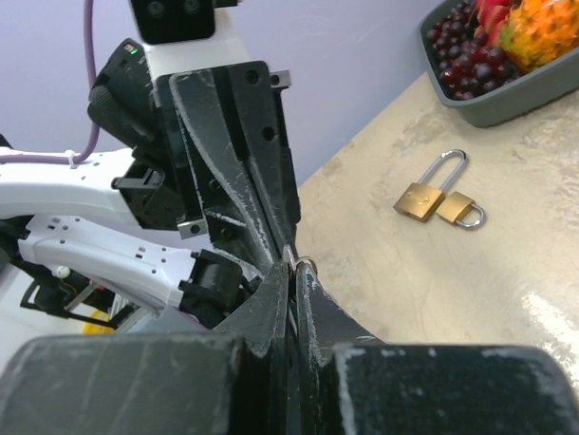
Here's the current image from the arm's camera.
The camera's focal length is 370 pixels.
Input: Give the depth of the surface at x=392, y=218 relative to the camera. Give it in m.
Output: around 0.522 metres
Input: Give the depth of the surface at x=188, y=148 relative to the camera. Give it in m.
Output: around 0.204 metres
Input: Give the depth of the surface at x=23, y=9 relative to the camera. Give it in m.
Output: around 0.537 metres
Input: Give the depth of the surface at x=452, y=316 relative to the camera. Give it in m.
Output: around 0.377 metres
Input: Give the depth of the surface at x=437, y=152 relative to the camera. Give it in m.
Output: around 0.542 metres
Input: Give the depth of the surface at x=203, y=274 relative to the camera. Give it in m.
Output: around 0.473 metres
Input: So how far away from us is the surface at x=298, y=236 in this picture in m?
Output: around 0.654 metres
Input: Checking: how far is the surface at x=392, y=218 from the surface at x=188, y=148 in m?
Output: around 0.378 metres
